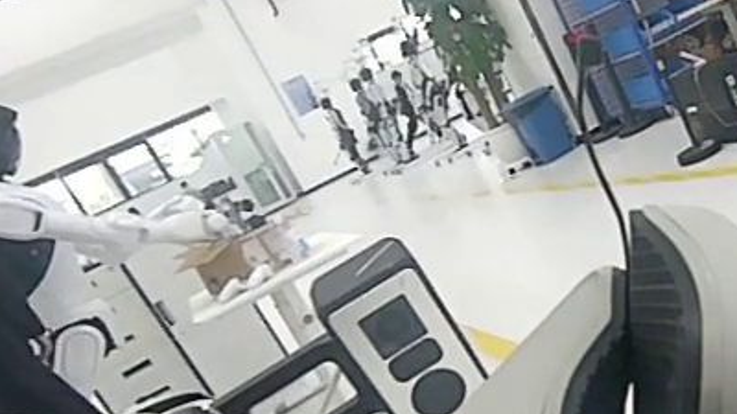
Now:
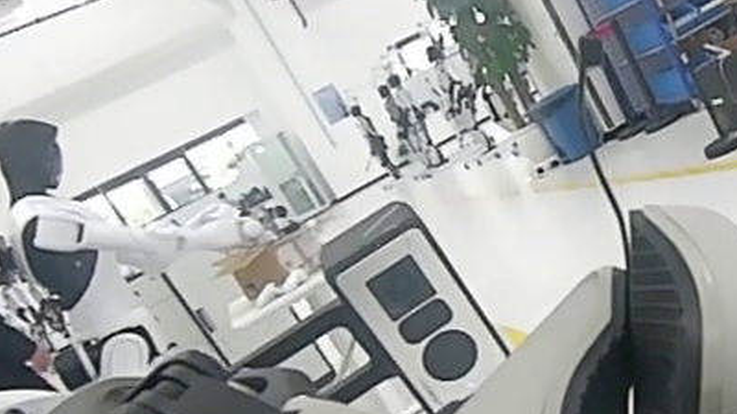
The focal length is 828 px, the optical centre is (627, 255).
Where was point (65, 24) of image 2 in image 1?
[26, 3]
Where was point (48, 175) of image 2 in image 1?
[6, 160]
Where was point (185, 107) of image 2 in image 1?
[148, 93]
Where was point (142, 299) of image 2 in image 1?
[99, 289]
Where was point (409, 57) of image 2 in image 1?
[382, 52]
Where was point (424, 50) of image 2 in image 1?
[397, 45]
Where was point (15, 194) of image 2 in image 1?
out of view
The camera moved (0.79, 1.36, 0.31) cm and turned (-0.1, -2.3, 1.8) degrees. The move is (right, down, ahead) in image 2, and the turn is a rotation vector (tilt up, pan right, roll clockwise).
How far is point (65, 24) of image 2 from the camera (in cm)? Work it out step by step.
In image 1: (26, 3)
Lens distortion: small
Without the rotation = (26, 3) rotated by (0.1, 2.3, -1.8) degrees = (68, 26)
Disparity in x = 68 - 65 = 3 px, too small to triangulate
Depth ≈ 617.9 cm
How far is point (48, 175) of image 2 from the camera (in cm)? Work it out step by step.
In image 1: (6, 160)
Lens distortion: small
Without the rotation = (6, 160) rotated by (0.1, 2.3, -1.8) degrees = (54, 180)
Disparity in x = 54 - 48 = 6 px, too small to triangulate
Depth ≈ 256.9 cm
